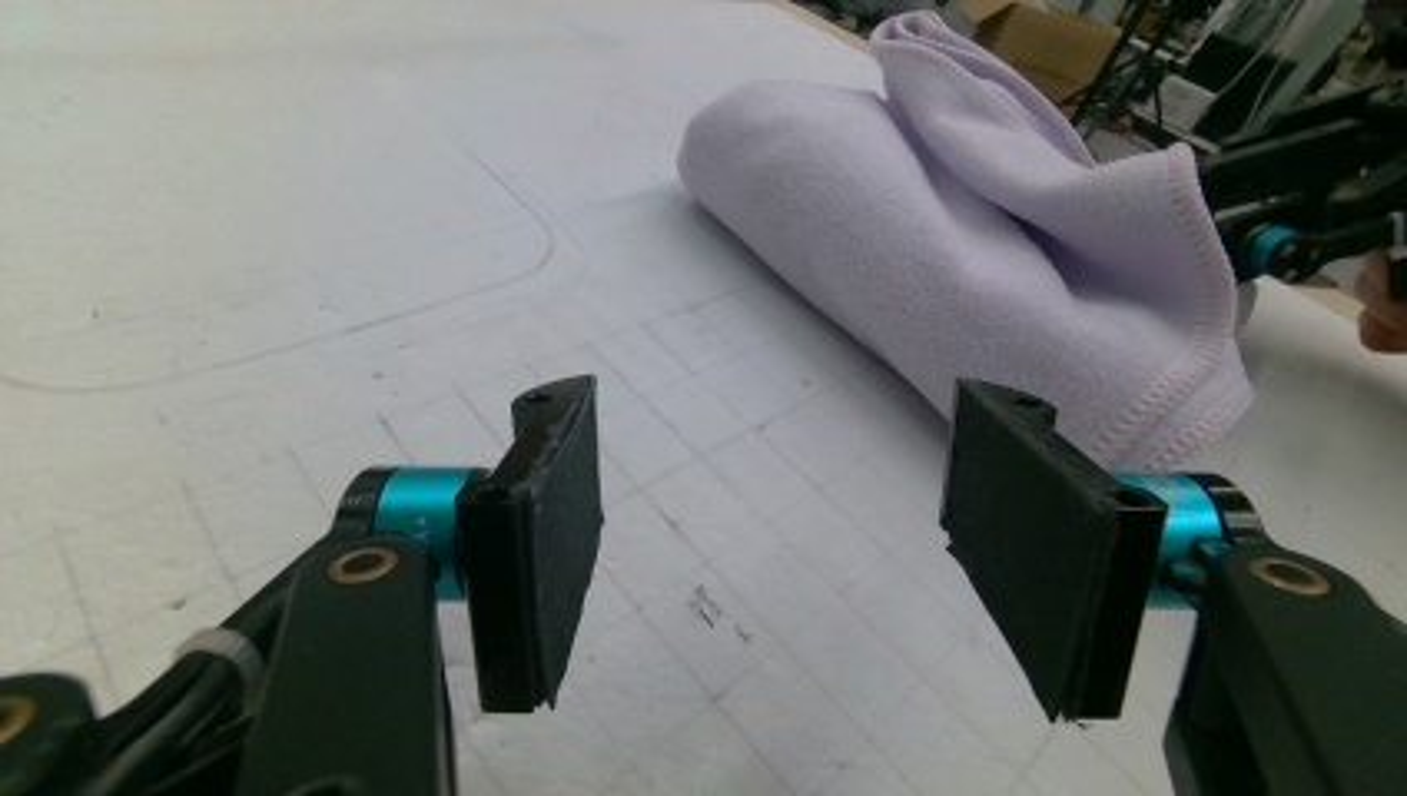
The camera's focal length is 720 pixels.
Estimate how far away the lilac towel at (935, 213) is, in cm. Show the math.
Real size: about 17.6 cm
Opposite edges: (717, 100), (1247, 375)
Size in the image = sqrt((1247 - 717)^2 + (375 - 100)^2) = 597 px
Distance from the camera = focal length * real size / size in the image = 720 * 17.6 / 597 = 21.2 cm
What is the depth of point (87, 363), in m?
0.16
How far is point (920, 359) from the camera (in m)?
0.21
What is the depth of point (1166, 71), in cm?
264.1
